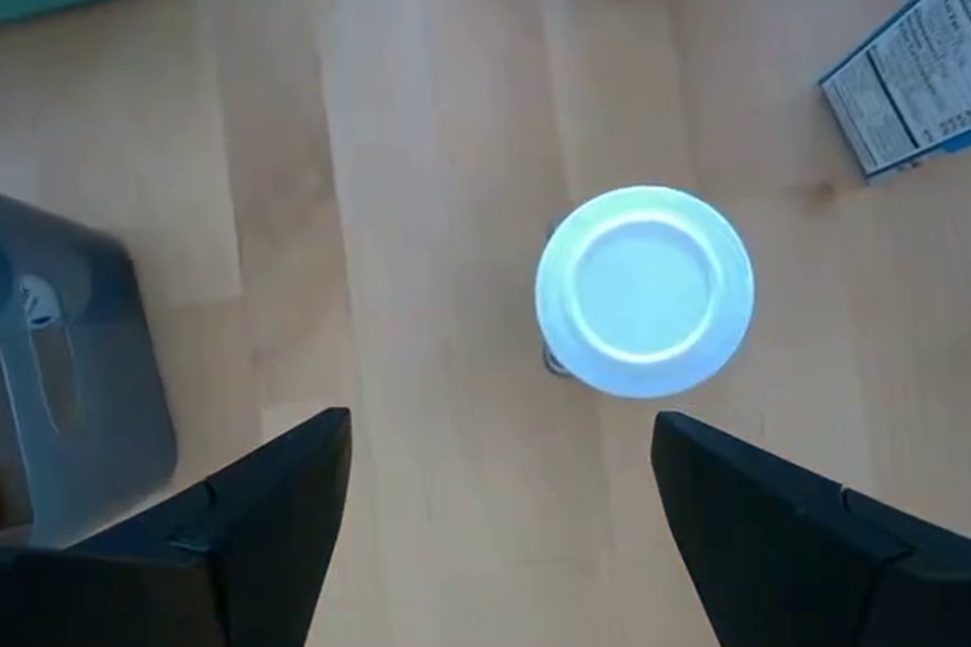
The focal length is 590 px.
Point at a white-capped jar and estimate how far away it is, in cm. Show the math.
Location: (642, 292)
Opposite edges: (535, 292), (755, 292)
Apparent size = 755 - 535 = 220 px
True size: about 4.4 cm
Depth = focal length * true size / apparent size = 590 * 4.4 / 220 = 11.8 cm
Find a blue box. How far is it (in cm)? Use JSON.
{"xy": [935, 79], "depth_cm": 15.8}
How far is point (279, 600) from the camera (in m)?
0.075
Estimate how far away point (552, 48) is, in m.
0.231
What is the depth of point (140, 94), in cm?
26.4
